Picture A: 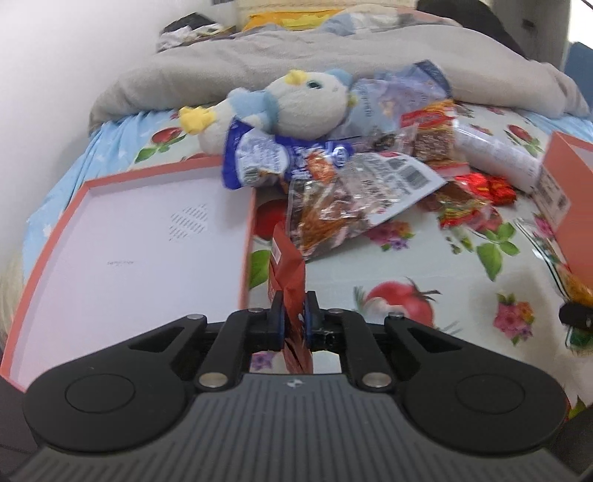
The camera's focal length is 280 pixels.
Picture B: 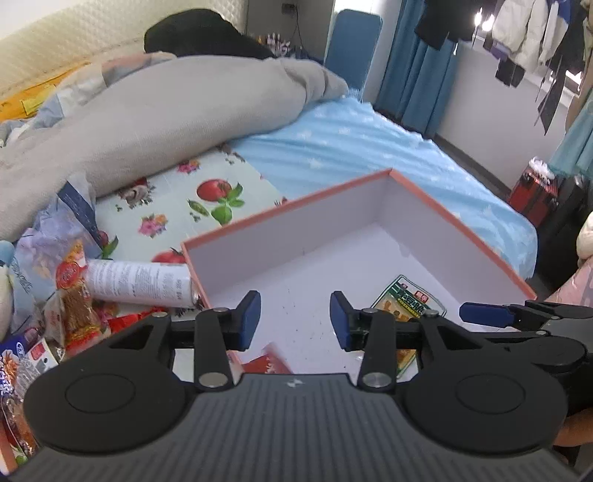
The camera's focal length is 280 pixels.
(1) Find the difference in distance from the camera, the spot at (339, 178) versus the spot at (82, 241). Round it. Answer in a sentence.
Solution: Relative to the spot at (82, 241), the spot at (339, 178) is further back by 0.25 m.
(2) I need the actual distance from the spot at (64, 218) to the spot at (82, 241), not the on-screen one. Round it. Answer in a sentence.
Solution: The spot at (64, 218) and the spot at (82, 241) sit about 0.05 m from each other.
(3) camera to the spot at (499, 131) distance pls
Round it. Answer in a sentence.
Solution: The spot at (499, 131) appears at a camera distance of 1.60 m.
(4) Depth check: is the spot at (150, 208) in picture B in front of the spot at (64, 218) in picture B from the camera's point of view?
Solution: No
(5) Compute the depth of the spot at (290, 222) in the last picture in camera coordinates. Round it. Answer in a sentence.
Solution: Looking through the camera, the spot at (290, 222) in the last picture is about 0.37 m away.
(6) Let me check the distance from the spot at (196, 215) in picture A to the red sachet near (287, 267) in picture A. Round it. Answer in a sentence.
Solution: The Euclidean distance from the spot at (196, 215) in picture A to the red sachet near (287, 267) in picture A measures 0.23 m.
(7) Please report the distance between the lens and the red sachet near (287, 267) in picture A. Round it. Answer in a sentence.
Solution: The z-distance from the camera to the red sachet near (287, 267) in picture A is 0.14 m.
